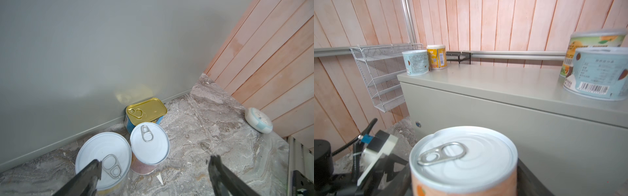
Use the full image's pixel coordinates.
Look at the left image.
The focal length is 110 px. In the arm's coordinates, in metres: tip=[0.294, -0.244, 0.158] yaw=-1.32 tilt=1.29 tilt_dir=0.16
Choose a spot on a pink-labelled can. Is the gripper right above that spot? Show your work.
Pink-labelled can: at (149, 145)
Spot straight below the gripper: (128, 195)
Error right in the image ≈ 0.019 m
Error up in the image ≈ 0.057 m
Image right, in the arm's axes = (cos(yaw), sin(yaw)) = (cos(-1.32), sin(-1.32)) = (0.248, -0.969)
Image up, in the arm's axes = (-sin(yaw), cos(yaw)) = (0.969, 0.248)
Move = error right × image right + error up × image up = 0.019 × (0.248, -0.969) + 0.057 × (0.969, 0.248) = (0.060, -0.004) m
Goal = tip + move = (0.294, -0.244) + (0.060, -0.004) = (0.354, -0.248) m
Distance to move = √(0.060² + (-0.004)²) = 0.060 m
Lined up (within 0.02 m)? 0.060 ≥ 0.02, so no
